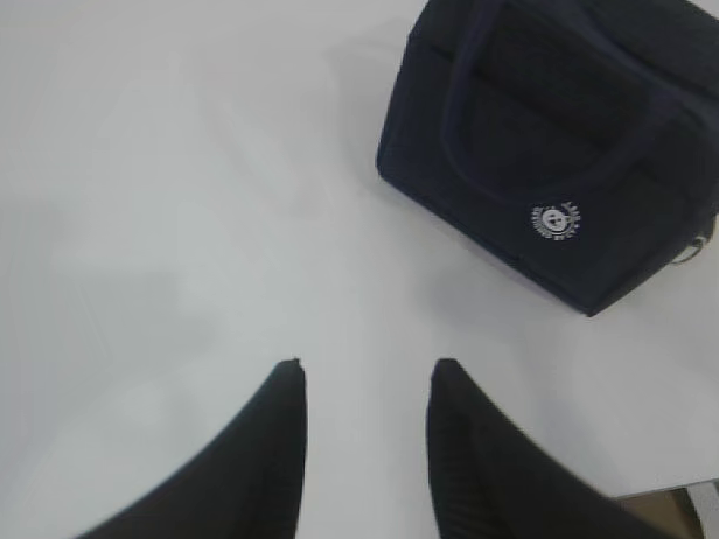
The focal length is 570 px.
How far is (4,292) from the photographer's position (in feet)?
1.196

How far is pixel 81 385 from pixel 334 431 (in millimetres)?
151

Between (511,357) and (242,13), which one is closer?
(511,357)

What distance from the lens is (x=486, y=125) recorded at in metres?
0.368

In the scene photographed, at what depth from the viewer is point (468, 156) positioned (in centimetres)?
36.5

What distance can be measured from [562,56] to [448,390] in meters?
0.276

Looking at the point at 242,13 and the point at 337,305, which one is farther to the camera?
the point at 242,13

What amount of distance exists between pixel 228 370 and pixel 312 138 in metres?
0.213

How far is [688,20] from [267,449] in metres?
0.366

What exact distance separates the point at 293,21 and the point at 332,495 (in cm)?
43.6

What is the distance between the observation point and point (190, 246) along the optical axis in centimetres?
40.4

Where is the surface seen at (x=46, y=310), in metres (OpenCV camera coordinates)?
(-0.196, 0.026, 0.362)

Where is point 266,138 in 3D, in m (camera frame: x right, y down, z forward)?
(-0.077, -0.108, 0.470)

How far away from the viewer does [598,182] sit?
34.6cm

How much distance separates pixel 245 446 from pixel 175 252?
1.100 feet

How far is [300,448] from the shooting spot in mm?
110

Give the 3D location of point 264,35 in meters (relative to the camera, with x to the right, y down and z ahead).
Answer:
(-0.090, -0.222, 0.539)

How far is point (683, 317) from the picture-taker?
437 mm

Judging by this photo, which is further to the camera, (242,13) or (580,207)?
(242,13)

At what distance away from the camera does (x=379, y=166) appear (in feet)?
1.473

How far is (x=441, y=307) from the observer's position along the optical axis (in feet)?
1.342
